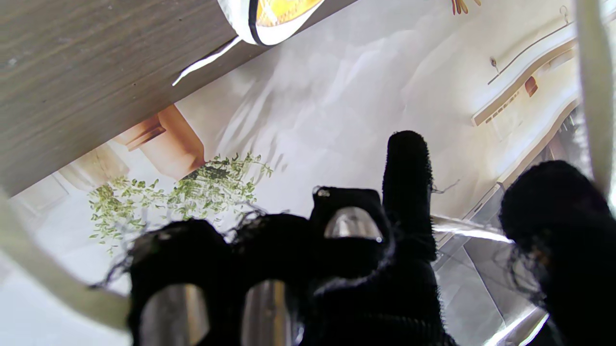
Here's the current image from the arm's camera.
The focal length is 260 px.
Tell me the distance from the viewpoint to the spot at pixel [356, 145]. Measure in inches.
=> 20.5 in.
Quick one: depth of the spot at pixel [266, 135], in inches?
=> 18.3 in.
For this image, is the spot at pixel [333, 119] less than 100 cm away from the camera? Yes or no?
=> Yes.
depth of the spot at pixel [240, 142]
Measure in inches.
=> 17.8 in.
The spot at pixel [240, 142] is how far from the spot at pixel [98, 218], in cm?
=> 24.5 cm.
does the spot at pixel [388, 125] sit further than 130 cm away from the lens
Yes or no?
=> No.
